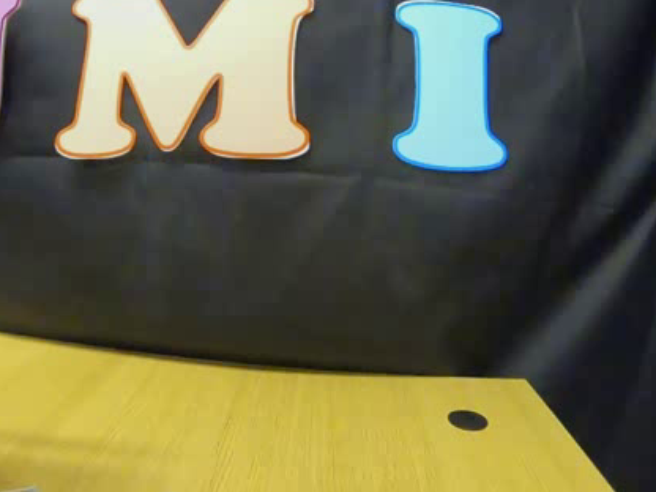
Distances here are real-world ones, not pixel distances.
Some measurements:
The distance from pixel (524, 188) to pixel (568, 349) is 12.4in.
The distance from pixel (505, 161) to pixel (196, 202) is 18.1in.
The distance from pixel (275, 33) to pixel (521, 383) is 28.4in.
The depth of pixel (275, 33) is 26.9in.
